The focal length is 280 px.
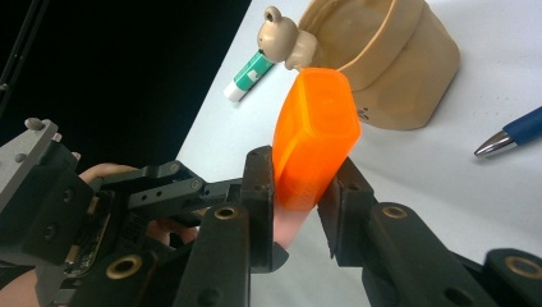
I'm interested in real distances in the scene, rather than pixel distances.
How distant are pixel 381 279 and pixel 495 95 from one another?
5.47 inches

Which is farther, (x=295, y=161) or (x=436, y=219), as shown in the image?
(x=436, y=219)

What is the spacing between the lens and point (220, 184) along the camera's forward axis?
0.151 m

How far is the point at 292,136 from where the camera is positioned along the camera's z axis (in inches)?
2.95

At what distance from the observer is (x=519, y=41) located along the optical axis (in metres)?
0.148

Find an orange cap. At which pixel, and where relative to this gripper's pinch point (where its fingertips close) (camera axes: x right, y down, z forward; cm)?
[313,140], offset (0.2, -1.0, -4.3)

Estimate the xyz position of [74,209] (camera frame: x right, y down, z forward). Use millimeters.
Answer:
(-105, 30, 148)

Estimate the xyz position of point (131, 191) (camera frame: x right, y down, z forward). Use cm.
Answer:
(-8.6, 2.4, 17.0)

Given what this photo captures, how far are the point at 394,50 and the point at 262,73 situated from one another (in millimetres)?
246

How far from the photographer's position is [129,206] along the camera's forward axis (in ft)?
0.522

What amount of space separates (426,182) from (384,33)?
0.089 meters

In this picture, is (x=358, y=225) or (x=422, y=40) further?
(x=422, y=40)

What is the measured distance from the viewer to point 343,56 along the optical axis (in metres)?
0.198

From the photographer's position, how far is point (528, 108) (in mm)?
135

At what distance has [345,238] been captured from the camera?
0.080 m

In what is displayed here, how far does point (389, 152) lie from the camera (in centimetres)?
18.6

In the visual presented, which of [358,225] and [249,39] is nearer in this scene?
[358,225]

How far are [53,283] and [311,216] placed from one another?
16.4cm
